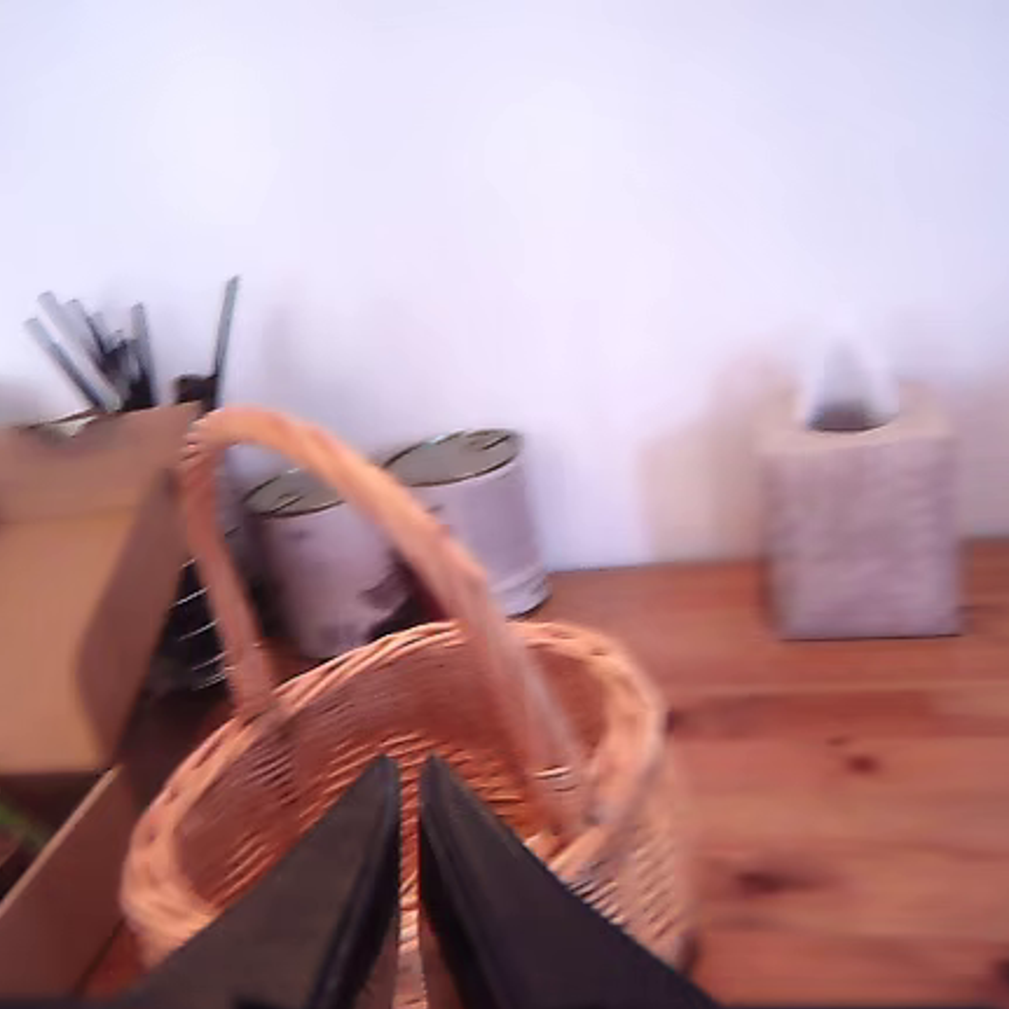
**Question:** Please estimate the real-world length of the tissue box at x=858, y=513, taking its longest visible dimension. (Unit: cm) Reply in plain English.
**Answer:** Physically, the tissue box at x=858, y=513 is about 16.7 centimetres in length.

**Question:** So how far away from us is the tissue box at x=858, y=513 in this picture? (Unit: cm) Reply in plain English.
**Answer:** From the viewpoint of this photo, the tissue box at x=858, y=513 is 59.7 centimetres away.

